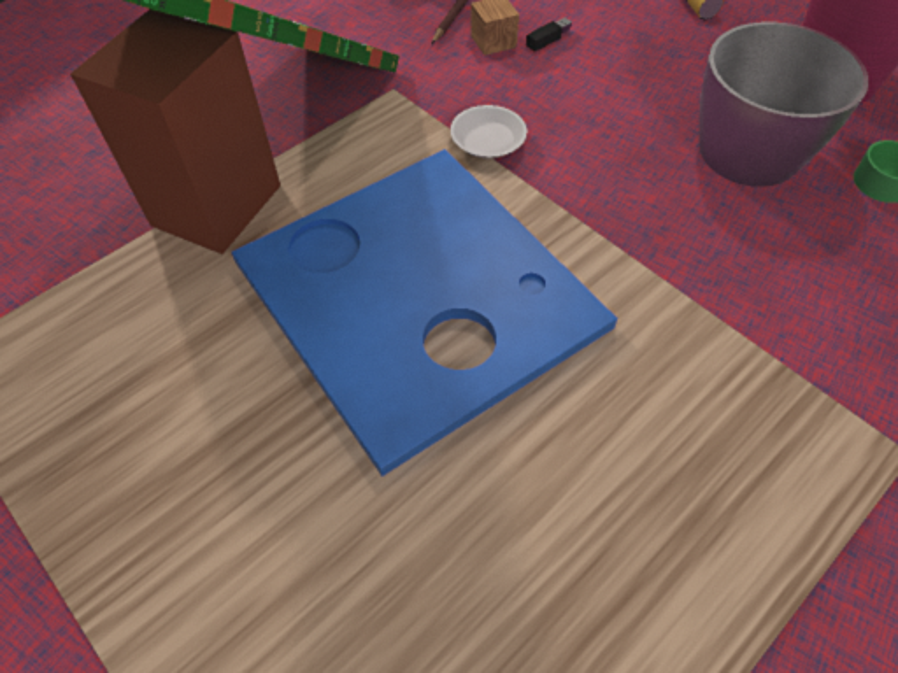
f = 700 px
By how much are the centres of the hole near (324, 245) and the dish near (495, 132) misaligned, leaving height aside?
About 5.7 inches.
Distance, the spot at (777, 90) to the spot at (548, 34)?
About 6.8 inches.
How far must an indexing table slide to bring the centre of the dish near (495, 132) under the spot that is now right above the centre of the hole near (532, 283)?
About 5.3 inches.
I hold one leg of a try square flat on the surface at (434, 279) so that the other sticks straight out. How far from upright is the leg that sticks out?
About 0°.
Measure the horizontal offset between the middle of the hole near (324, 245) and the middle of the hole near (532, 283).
About 4.9 inches.
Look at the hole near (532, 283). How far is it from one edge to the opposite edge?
About 0.6 inches.
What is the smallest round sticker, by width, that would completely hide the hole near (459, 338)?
About 1.6 inches.
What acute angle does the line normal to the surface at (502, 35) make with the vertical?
About 90°.
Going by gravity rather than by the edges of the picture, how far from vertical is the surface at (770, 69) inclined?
About 11°.
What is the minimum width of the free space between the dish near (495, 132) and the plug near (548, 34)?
About 3.3 inches.
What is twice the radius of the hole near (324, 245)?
About 1.7 inches.
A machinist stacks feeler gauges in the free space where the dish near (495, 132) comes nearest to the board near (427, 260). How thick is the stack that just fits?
About 0.4 inches.
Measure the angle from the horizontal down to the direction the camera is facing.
About 56°.
